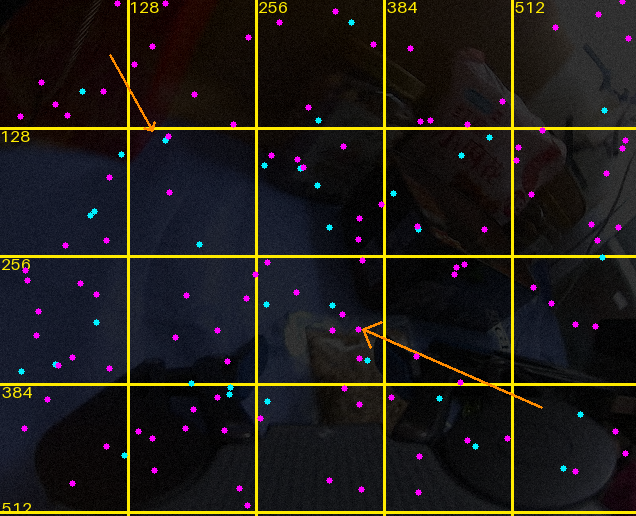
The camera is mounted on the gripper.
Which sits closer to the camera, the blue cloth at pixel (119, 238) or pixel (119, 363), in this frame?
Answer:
pixel (119, 363)
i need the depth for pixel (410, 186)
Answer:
20.9 centimeters
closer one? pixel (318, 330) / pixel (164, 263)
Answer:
pixel (164, 263)
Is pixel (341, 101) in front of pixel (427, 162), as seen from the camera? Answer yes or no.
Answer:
yes
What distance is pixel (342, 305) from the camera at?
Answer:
21.2 centimeters
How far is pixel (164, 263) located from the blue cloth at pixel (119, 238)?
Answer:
3.3 centimeters
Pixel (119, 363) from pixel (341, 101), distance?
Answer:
22.7 centimeters
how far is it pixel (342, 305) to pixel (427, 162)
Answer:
20.0 centimeters
